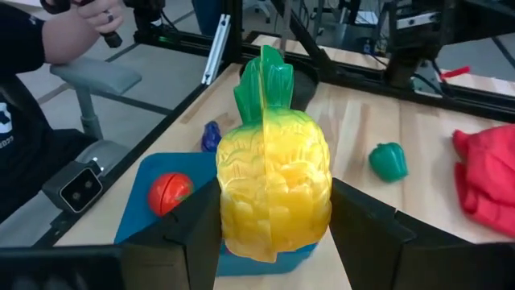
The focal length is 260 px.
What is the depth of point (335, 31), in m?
2.614
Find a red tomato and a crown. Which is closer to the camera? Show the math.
Red tomato: at (168, 193), depth ≈ 28.7 cm
Crown: at (264, 76), depth ≈ 10.3 cm
Compare the depths: 10.3 < 28.7
Answer: crown
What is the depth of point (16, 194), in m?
0.505
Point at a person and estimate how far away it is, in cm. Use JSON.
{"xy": [24, 117], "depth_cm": 55.3}
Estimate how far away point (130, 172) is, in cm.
37.0
